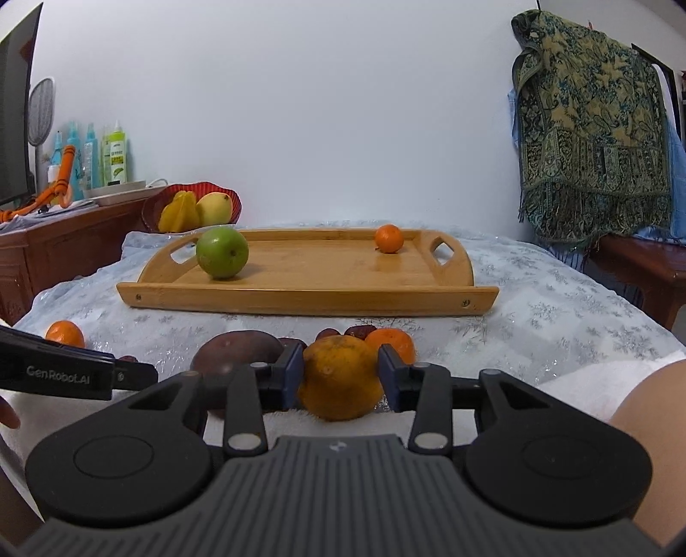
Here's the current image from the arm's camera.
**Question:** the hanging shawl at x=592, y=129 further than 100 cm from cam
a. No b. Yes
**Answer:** a

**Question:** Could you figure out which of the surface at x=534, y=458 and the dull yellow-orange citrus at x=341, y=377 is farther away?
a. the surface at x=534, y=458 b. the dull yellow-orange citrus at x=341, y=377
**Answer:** b

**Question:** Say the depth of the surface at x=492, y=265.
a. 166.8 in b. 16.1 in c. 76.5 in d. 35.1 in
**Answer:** b

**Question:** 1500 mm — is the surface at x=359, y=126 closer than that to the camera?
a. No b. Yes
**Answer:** b

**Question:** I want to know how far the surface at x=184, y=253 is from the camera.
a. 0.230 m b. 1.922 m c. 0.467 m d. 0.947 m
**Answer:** c

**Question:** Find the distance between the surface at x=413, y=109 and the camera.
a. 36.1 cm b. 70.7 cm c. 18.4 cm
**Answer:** b

